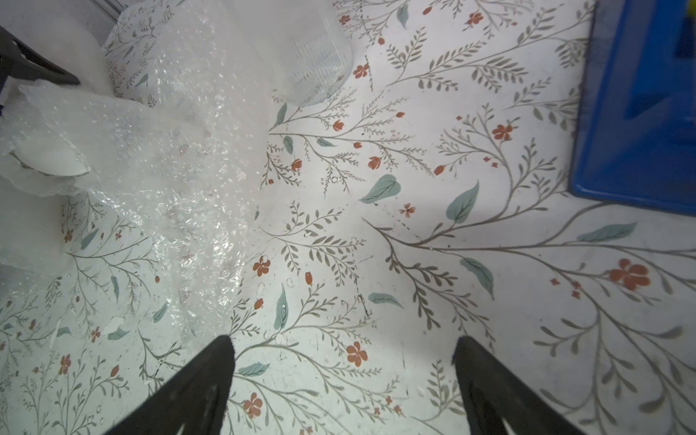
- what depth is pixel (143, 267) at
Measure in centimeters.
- 26.7 cm
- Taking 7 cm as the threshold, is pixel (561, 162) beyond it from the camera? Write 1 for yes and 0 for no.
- 1
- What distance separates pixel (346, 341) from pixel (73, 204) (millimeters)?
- 455 mm
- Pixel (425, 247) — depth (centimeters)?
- 17.5 cm
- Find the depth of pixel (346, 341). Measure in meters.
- 0.173 m
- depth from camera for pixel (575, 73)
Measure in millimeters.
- 176 mm
